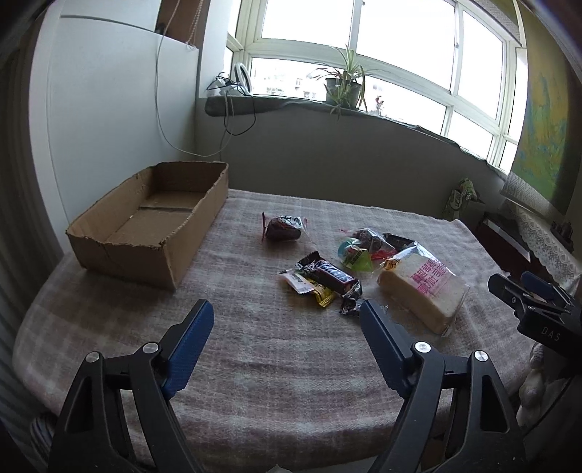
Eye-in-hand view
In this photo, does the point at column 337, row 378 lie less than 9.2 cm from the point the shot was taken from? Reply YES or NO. NO
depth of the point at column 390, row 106 126.7 cm
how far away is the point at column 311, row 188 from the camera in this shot 83.4 cm
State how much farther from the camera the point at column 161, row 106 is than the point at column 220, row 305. 23.9 cm
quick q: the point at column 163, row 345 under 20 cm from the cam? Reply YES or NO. YES
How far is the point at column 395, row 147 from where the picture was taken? 73.0 cm
